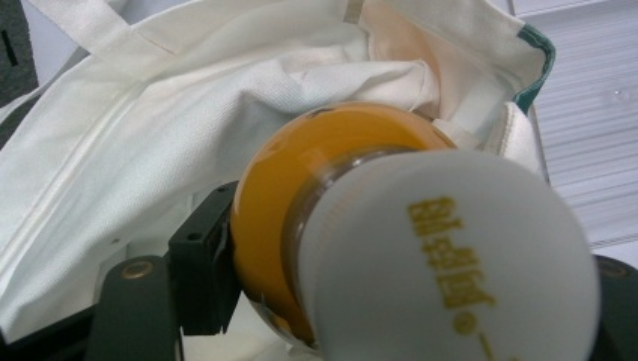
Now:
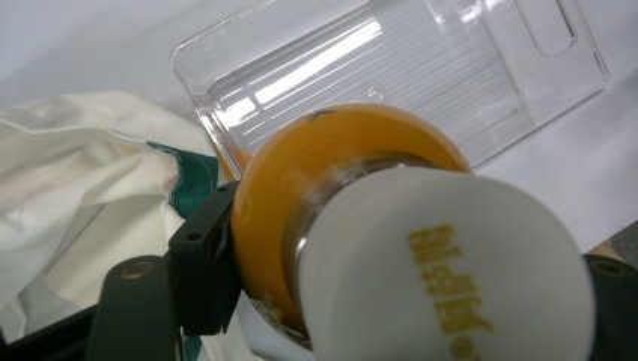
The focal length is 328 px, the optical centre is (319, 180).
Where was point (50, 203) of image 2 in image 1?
[332, 76]
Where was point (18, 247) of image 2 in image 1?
[287, 112]
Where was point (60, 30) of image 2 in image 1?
out of view
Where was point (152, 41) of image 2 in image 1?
out of view
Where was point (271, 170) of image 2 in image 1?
moved
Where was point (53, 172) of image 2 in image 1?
[323, 52]
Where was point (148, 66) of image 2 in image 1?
out of view
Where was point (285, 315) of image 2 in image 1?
on the gripper
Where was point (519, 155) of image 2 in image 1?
out of view
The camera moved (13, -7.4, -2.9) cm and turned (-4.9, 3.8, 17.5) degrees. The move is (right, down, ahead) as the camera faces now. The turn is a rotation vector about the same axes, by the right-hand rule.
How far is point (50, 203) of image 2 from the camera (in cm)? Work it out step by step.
Match in image 1: (332, 76)
Lens distortion: small
Without the rotation = (332, 76) rotated by (4.9, -3.8, -17.5) degrees = (273, 49)
Parallax in x = 273 - 50 = 223 px
Pixels from centre = 273 - 319 = -46 px
Depth = (focal length × move right - pixels from centre × move ahead) / parallax = (328 × 13 - (-46) × (-2.9)) / 223 = (4264 - 133.4) / 223 = 4130.6 / 223 = 18.5 cm
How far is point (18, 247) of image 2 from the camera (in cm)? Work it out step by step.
Match in image 1: (287, 112)
Lens distortion: small
Without the rotation = (287, 112) rotated by (4.9, -3.8, -17.5) degrees = (240, 98)
Parallax in x = 240 - 18 = 222 px
Pixels from centre = 240 - 319 = -79 px
Depth = (focal length × move right - pixels from centre × move ahead) / parallax = (328 × 13 - (-79) × (-2.9)) / 222 = (4264 - 229.1) / 222 = 4034.9 / 222 = 18.2 cm
